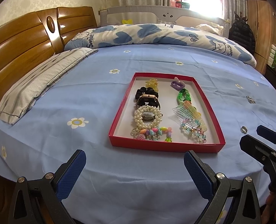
[request] Between the rolled blue-and-white quilt at column 159, row 34 and the comb at column 189, row 114, what's closest to the camera?
Options: the comb | the rolled blue-and-white quilt
[reply] the comb
[request] Which one is less deep in the scene, the shallow red box at column 121, row 116 or the point at column 104, row 96?
Options: the point at column 104, row 96 | the shallow red box at column 121, row 116
[reply] the shallow red box at column 121, row 116
[request] If I'm looking through this camera, how far away is the watch at column 146, row 97?
Options: 0.186 m | 0.265 m | 0.376 m
[reply] 0.265 m
[request] Using depth, how far is the rolled blue-and-white quilt at column 159, row 34 from the comb at column 189, row 114?
Options: 0.569 m | 0.838 m
[reply] 0.838 m
[request] Tell me the distance from the camera to the point at column 196, row 209.
Options: 0.112 m | 0.196 m | 0.343 m
[reply] 0.112 m
[request] What's the depth of the point at column 154, row 209 in this frame?
Options: 0.265 m | 0.026 m | 0.122 m | 0.056 m
[reply] 0.122 m
[request] For the log: distance between the watch at column 146, row 97 and the shallow red box at column 121, row 116?
Options: 0.436 m | 0.132 m | 0.072 m | 0.240 m
[reply] 0.072 m
